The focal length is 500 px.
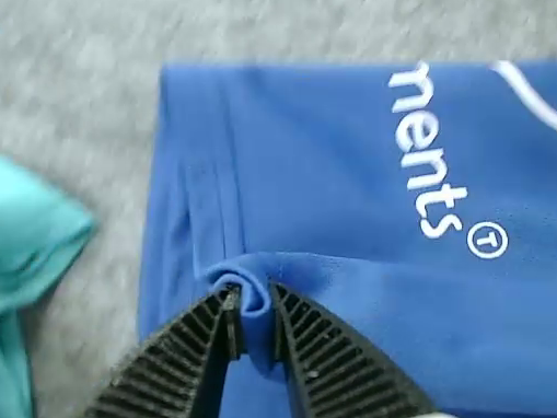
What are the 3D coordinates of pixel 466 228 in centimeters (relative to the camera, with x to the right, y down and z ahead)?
(6.0, 0.6, 16.0)

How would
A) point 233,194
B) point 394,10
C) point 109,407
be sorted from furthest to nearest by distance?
point 394,10 → point 233,194 → point 109,407

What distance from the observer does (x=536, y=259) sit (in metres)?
0.157

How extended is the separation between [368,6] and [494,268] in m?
0.102

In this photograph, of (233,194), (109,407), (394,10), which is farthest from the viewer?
(394,10)

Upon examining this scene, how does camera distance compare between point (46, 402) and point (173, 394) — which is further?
point (46, 402)

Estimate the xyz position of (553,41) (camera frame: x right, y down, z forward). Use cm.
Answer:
(10.1, -6.2, 18.2)

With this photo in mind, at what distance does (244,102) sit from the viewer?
16.5cm

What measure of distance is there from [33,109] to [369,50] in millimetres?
121

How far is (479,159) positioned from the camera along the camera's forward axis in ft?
0.536

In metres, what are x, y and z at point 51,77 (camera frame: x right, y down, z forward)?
(-0.080, -0.046, 0.176)

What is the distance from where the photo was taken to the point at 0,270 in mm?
158

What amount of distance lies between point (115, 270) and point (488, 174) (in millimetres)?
129

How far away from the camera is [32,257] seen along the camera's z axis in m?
0.164

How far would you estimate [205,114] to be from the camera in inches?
6.47

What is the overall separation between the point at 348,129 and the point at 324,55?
1.31 inches

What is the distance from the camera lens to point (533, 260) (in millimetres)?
157

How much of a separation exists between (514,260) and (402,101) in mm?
62

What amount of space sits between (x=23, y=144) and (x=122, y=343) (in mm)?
77

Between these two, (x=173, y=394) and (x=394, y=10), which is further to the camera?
(x=394, y=10)

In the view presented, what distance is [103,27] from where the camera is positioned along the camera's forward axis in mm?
178

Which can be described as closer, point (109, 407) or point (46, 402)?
point (109, 407)

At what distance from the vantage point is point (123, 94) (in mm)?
177
